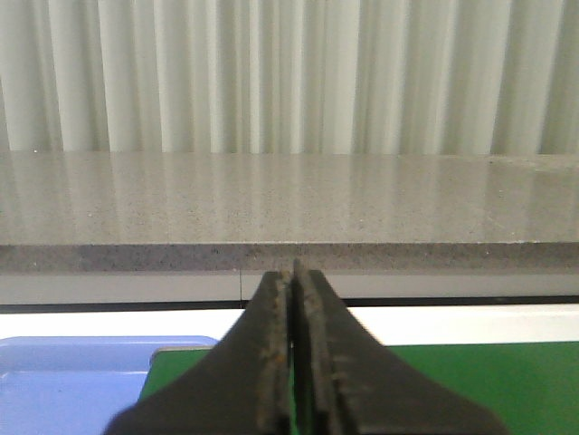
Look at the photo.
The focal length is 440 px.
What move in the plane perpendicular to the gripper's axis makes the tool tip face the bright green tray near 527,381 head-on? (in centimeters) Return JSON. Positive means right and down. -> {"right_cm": 20.0, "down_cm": 19.9}
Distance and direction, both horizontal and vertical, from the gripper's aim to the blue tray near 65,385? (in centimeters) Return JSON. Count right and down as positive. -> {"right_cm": -22.0, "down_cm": 26.0}
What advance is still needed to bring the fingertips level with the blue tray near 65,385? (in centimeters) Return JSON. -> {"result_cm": 26.2}
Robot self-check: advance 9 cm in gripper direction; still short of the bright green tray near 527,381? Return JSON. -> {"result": true}
